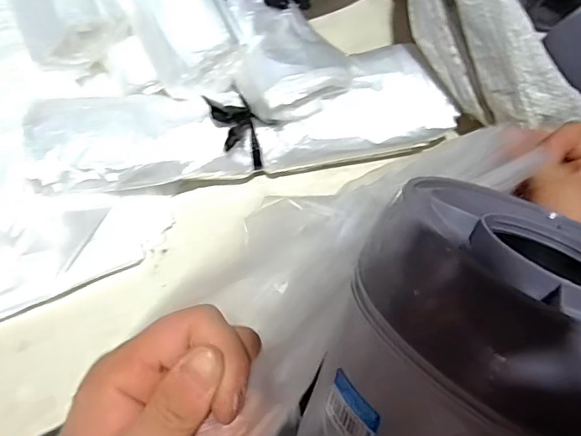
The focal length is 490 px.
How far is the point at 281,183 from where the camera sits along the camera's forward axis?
1.570 feet

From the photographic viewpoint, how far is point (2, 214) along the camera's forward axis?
17.16 inches

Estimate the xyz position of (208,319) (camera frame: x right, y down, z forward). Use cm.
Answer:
(-3.3, 4.2, 19.9)

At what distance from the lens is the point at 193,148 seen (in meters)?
0.442

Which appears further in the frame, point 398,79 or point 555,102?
point 398,79

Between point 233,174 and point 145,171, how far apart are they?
8.0cm

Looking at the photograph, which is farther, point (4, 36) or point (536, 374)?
point (4, 36)

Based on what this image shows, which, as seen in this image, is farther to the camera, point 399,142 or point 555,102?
point 399,142

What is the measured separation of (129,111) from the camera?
17.57 inches

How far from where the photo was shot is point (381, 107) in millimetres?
454

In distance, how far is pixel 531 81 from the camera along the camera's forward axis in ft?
1.233

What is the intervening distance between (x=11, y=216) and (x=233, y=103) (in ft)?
0.739

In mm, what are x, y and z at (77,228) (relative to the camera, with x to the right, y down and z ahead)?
(-192, 9, 439)

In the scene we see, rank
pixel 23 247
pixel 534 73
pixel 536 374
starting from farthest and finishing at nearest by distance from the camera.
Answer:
pixel 23 247
pixel 534 73
pixel 536 374

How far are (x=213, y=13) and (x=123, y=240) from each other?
0.748ft

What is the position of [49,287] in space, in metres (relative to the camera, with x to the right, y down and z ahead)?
(-0.220, 0.063, 0.445)

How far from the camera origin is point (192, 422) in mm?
183

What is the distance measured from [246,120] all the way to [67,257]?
0.207 meters

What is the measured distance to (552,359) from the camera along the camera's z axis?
0.154 metres

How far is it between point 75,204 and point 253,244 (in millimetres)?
254

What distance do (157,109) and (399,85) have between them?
0.226 metres

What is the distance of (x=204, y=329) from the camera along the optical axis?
195 millimetres

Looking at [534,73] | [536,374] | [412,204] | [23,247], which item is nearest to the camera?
[536,374]
